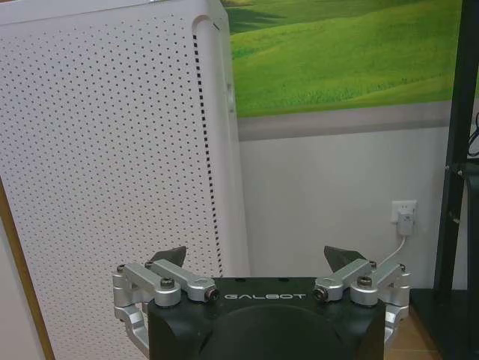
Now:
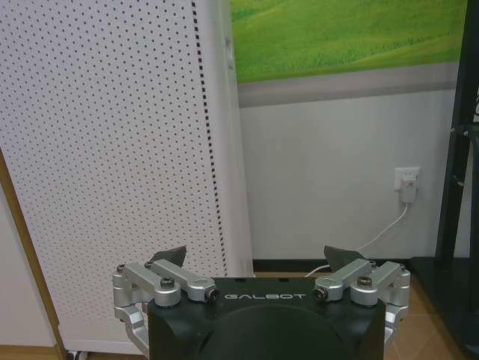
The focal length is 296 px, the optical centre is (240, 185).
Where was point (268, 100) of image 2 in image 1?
[267, 134]
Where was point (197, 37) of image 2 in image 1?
[199, 89]
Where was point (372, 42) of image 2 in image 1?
[368, 81]
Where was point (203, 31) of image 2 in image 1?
[206, 84]
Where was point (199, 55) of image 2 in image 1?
[201, 107]
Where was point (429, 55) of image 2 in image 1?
[422, 95]
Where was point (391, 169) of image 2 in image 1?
[388, 202]
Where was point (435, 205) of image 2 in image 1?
[432, 237]
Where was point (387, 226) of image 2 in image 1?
[385, 257]
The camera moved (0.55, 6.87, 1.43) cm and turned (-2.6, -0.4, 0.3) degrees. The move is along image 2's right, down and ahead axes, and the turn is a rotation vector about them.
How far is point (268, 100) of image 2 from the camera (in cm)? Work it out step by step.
In image 1: (267, 134)
Lens distortion: small
Without the rotation = (267, 134) rotated by (2.6, 0.4, -0.3) degrees = (269, 120)
Disparity in y = 120 - 100 = 20 px
Pixels from centre = 120 - 185 = -65 px
Depth = (focal length * move down - pixels from centre * move ahead) / disparity = (296 * 6.87 - (-65) * 1.43) / 20 = (2033.52 - (-92.95)) / 20 = 2126.47 / 20 = 106.3 cm
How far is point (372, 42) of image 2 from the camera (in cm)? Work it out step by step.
In image 1: (368, 81)
Lens distortion: small
Without the rotation = (368, 81) rotated by (2.6, 0.4, -0.3) degrees = (372, 65)
Disparity in y = 65 - 42 = 23 px
Pixels from centre = 65 - 185 = -120 px
Depth = (focal length * move down - pixels from centre * move ahead) / disparity = (296 * 6.87 - (-120) * 1.43) / 23 = (2033.52 - (-171.6)) / 23 = 2205.12 / 23 = 95.9 cm
